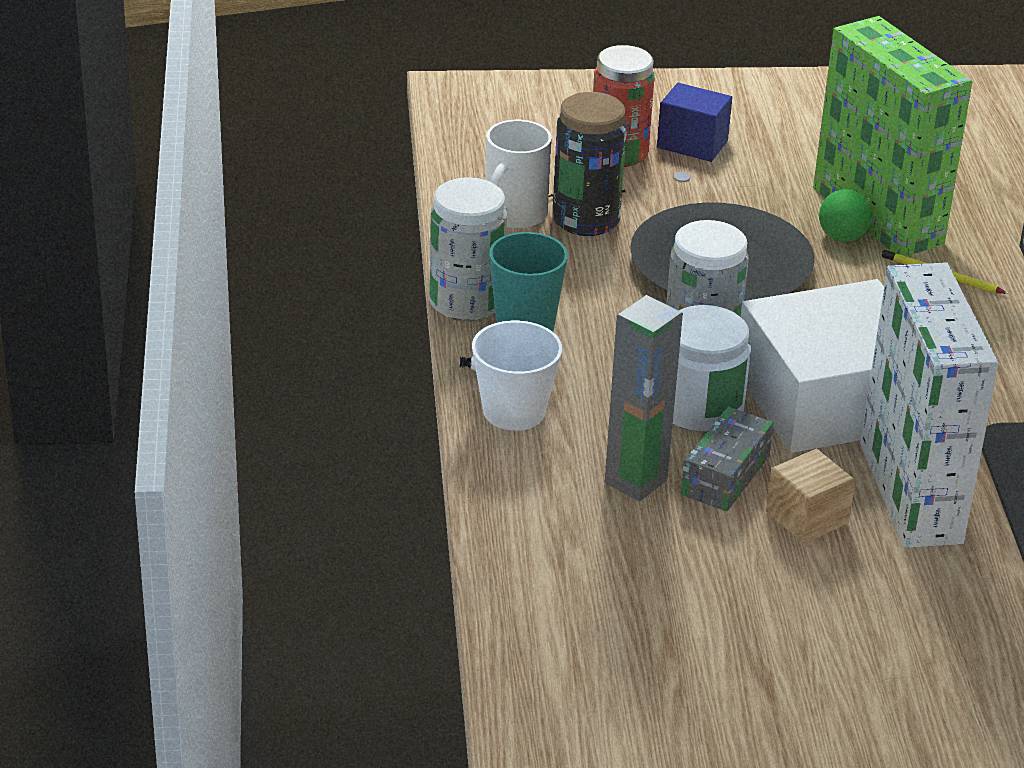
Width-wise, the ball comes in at 6 centimetres.
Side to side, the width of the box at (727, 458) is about 6 centimetres.
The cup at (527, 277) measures 7 centimetres across.
